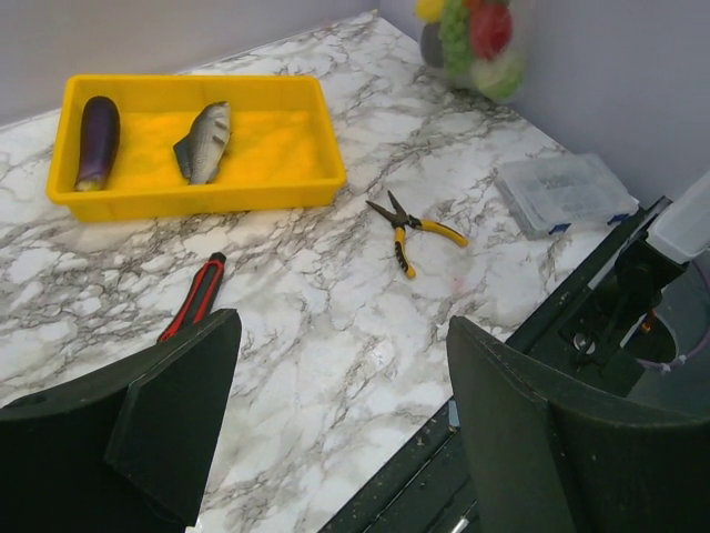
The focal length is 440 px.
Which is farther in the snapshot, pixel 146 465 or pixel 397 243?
pixel 397 243

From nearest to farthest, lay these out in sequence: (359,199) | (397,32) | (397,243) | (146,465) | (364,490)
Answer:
(146,465), (364,490), (397,243), (359,199), (397,32)

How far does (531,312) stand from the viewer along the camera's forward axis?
0.61m

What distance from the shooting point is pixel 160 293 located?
535 millimetres

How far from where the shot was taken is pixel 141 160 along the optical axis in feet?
2.11

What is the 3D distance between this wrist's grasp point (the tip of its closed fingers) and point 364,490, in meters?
0.37

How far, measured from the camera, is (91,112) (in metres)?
0.62

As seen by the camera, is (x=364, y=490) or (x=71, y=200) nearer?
(x=364, y=490)

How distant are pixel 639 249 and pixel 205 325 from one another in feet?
1.82

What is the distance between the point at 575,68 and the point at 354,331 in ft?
2.08

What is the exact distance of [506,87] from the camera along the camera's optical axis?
0.77 m

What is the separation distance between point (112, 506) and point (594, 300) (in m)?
0.66

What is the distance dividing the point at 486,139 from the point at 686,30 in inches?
12.55

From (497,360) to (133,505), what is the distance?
81 mm

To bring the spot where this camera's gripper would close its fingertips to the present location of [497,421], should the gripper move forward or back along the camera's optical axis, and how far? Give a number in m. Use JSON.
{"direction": "back", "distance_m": 0.055}

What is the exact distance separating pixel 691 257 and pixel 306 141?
555mm

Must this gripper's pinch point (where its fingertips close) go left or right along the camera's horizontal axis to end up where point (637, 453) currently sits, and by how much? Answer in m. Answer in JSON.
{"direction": "right", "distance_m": 0.037}

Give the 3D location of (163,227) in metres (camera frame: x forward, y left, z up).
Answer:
(0.587, 0.264, 0.061)

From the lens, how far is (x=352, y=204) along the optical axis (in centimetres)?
66.3

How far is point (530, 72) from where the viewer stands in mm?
835

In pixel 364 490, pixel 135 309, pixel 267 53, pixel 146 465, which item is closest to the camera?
pixel 146 465

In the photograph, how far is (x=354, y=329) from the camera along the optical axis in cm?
55.0

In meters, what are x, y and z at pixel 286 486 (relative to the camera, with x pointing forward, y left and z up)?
(0.441, 0.073, -0.219)

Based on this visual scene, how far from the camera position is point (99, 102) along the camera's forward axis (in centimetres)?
63.1

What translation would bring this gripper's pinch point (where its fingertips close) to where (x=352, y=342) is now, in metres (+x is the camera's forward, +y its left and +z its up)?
(0.391, 0.001, -0.069)

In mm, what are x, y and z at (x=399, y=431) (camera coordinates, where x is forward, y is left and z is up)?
(490, -47, -180)

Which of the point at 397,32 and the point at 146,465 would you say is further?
the point at 397,32
